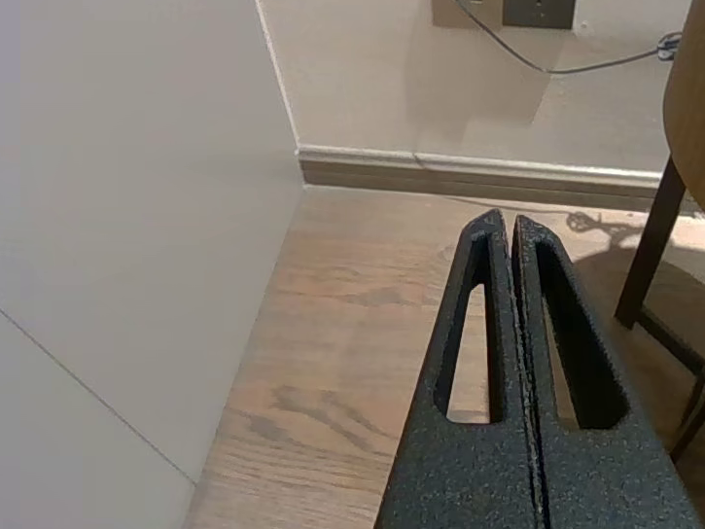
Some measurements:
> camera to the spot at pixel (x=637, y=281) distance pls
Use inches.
Seen from the camera, the spot at pixel (x=637, y=281) lies at a depth of 29.0 inches.
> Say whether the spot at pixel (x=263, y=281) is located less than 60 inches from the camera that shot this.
yes
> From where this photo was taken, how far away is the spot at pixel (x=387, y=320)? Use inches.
Measured from the camera, the spot at pixel (x=387, y=320) is 34.5 inches away.
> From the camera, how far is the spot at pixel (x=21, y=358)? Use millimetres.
The range from the camera to the spot at pixel (x=21, y=358) is 507 millimetres.
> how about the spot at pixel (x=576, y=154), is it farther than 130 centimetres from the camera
no
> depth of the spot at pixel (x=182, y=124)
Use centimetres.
Looking through the camera, the spot at pixel (x=182, y=124) is about 67.8 centimetres away.
